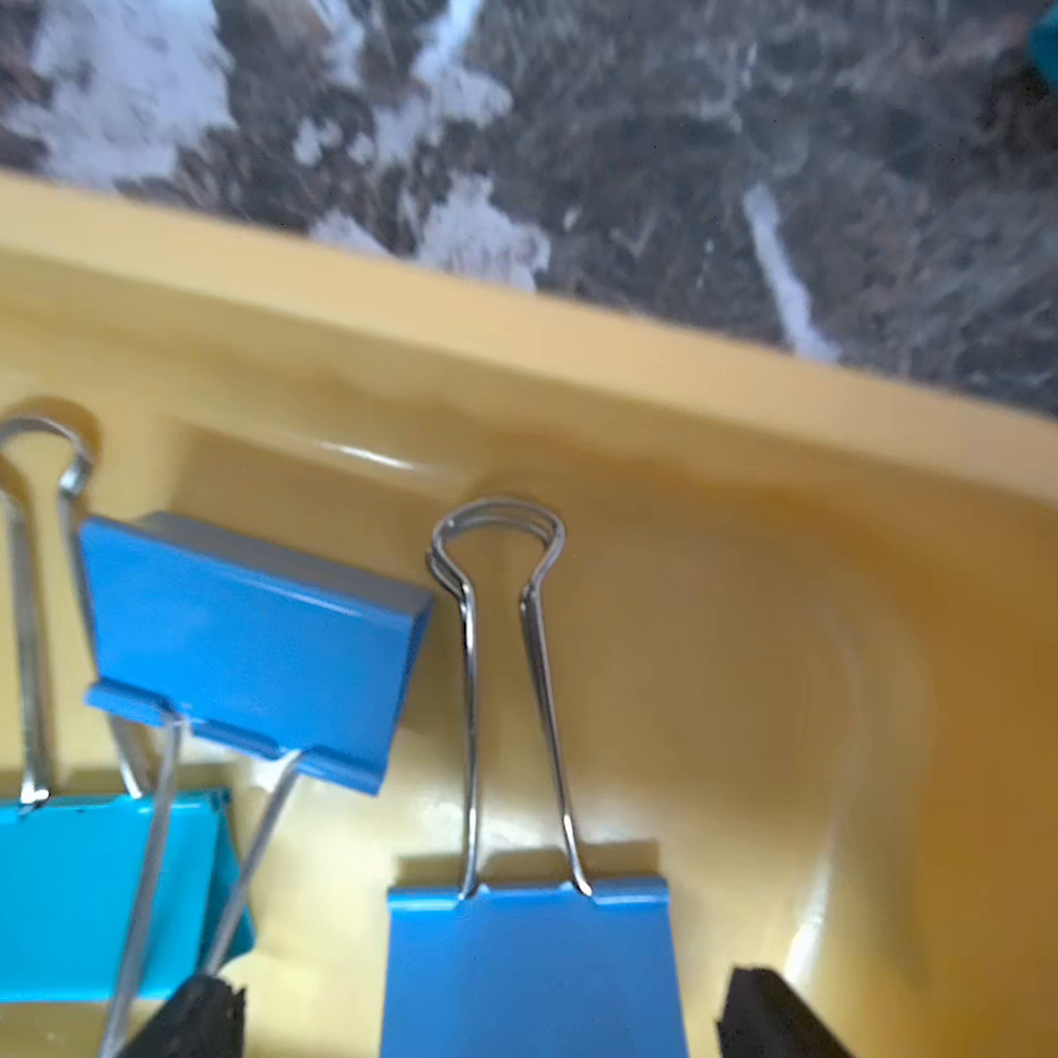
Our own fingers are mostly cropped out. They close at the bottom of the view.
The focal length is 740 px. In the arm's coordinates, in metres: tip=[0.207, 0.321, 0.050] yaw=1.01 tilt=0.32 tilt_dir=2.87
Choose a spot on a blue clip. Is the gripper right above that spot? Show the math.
Blue clip: pixel (531, 996)
Going straight down, the gripper lands at: (495, 850)
Gap right in the image ≈ 0.007 m
Gap up in the image ≈ -0.019 m
Image right, in the arm's axes = (cos(yaw), sin(yaw)) = (cos(1.01), sin(1.01)) = (0.532, 0.847)
Image up, in the arm's axes = (-sin(yaw), cos(yaw)) = (-0.847, 0.532)
Move = gap right × image right + gap up × image up = 0.007 × (0.532, 0.847) + (-0.019) × (-0.847, 0.532) = (0.020, -0.004) m
New position = tip + move = (0.207, 0.321) + (0.020, -0.004) = (0.227, 0.317) m
Length of the move = √(0.020² + (-0.004)²) = 0.02040 m
Lined up (within 0.02 m)? 0.02040 ≥ 0.02, so no
